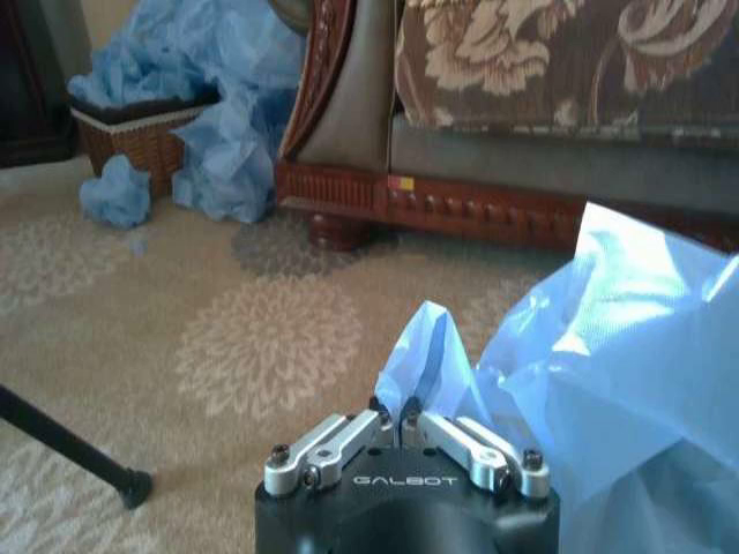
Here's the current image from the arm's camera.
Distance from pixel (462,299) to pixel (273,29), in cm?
I'd say 75.4 centimeters.
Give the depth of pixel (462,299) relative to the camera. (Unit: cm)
It's 76.3 centimeters away.
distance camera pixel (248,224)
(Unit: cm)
About 101.2 centimeters.
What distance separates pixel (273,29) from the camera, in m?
1.022 meters from the camera.
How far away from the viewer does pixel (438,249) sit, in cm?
91.8 centimeters.
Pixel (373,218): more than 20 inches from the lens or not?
yes
